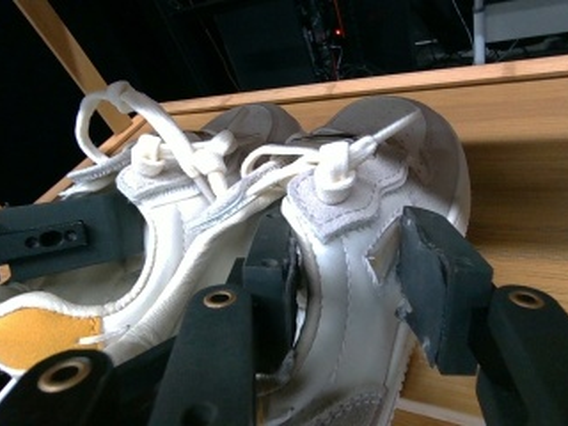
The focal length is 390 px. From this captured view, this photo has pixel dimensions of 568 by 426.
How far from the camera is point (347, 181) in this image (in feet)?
0.302

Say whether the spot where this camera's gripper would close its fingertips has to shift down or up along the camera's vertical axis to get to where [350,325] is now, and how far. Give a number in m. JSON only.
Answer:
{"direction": "down", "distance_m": 0.017}

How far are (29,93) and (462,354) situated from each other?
4.260 ft

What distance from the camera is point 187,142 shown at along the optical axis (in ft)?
0.422

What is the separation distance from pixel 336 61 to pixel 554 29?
3.037 feet

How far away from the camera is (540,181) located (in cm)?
16.5

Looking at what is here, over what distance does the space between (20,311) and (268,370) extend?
83 millimetres

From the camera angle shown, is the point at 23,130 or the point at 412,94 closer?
the point at 412,94

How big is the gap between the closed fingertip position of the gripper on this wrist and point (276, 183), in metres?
0.026

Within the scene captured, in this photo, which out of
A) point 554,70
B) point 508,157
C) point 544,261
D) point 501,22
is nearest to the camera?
point 544,261

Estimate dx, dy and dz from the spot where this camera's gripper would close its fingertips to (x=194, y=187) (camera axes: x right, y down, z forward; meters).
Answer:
(-0.047, -0.017, 0.017)

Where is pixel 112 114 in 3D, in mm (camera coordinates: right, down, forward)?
(-154, -89, 361)

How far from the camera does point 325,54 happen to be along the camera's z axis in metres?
1.837

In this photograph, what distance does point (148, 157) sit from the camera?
0.413 feet

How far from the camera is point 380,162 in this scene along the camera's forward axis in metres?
0.113

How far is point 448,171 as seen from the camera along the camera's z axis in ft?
0.420

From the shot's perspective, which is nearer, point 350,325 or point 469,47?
point 350,325

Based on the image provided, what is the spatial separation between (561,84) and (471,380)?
0.190m

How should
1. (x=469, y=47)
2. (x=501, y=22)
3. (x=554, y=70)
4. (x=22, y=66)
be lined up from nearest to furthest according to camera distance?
1. (x=554, y=70)
2. (x=22, y=66)
3. (x=501, y=22)
4. (x=469, y=47)

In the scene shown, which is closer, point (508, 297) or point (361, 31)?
point (508, 297)

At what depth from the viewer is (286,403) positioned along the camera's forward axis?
83mm

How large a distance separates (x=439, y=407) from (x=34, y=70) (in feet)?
4.263

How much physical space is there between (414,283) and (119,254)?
86 millimetres

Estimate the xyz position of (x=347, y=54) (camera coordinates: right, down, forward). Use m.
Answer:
(0.322, -0.804, 1.927)

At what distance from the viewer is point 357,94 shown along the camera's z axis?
27.9 cm

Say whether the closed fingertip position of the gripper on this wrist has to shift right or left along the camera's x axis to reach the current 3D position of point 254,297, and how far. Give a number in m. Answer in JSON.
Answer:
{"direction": "left", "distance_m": 0.024}

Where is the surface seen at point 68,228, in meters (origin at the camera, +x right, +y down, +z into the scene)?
(-0.058, 0.004, 0.109)
